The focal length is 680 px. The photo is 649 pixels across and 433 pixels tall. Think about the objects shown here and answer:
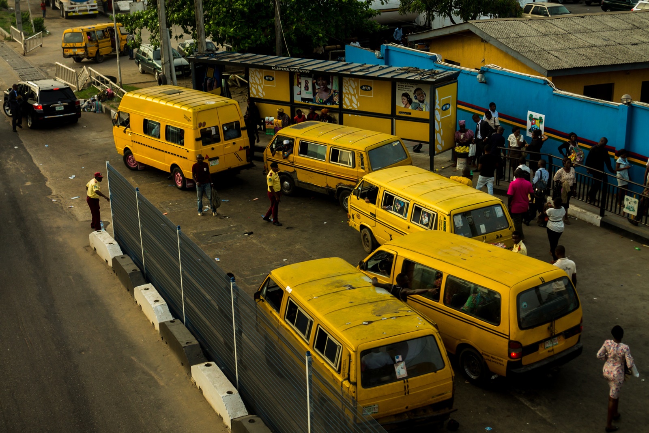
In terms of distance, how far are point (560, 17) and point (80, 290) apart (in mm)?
19461

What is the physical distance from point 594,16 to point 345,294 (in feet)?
65.9

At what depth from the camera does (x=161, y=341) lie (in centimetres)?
1109

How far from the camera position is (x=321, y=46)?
101 feet

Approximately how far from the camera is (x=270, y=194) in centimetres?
1666

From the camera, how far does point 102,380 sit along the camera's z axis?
10.1 metres

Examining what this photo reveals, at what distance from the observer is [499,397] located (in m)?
9.77

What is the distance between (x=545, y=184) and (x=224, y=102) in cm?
897

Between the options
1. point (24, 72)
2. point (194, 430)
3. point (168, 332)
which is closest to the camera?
point (194, 430)

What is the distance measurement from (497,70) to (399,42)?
53.6 feet

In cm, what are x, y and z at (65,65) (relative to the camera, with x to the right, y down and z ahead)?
(-1465, -853, 3841)

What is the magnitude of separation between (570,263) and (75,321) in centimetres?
849

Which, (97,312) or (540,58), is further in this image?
(540,58)

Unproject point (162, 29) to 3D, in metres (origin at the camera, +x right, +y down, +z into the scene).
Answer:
(-6.20, -7.15, 25.91)

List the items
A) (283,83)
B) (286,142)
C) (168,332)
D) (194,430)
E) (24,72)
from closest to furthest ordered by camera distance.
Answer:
1. (194,430)
2. (168,332)
3. (286,142)
4. (283,83)
5. (24,72)

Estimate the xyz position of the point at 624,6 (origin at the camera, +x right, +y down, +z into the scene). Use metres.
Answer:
(18.55, -12.95, 41.94)

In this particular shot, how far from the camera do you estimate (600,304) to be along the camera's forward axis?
1227 cm

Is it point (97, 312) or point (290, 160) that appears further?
point (290, 160)

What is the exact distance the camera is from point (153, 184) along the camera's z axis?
67.4ft

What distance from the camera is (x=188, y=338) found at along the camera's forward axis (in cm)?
1041

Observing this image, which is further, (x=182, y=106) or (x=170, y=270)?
(x=182, y=106)

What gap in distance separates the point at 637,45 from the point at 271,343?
18.7m

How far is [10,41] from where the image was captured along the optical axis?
48.6 metres
